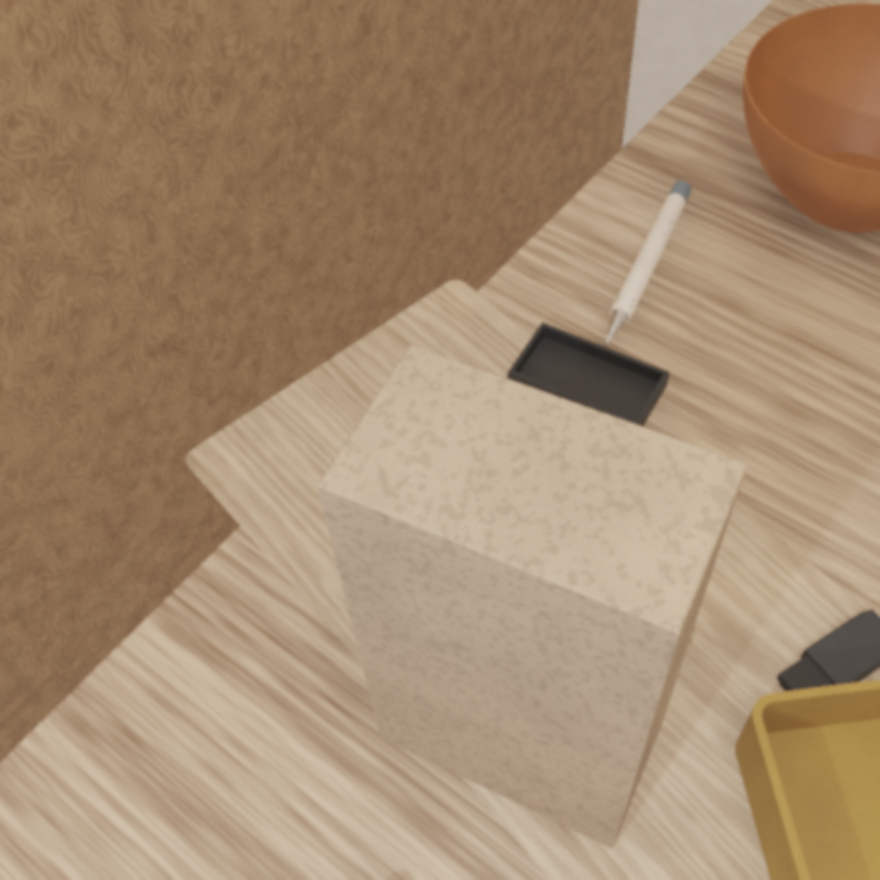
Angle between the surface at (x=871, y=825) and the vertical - 90°
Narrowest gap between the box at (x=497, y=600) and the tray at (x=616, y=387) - 15 centimeters
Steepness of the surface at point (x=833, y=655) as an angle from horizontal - 0°
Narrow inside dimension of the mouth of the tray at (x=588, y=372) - 4 centimeters
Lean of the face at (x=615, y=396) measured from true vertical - 90°
